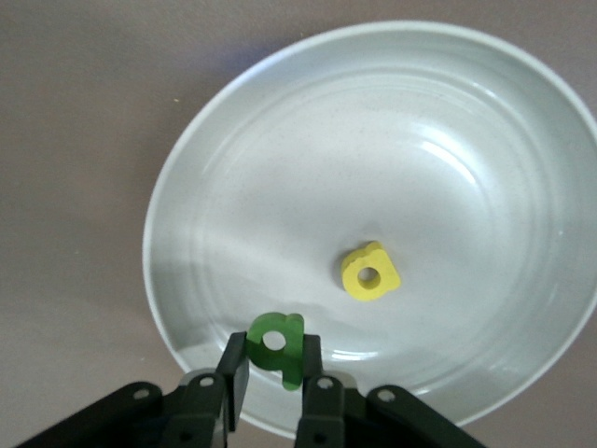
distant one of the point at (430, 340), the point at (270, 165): the point at (430, 340)
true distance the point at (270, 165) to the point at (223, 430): 0.099 metres
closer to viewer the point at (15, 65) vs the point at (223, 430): the point at (223, 430)
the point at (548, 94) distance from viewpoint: 0.130 metres
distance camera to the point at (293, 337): 0.150 metres
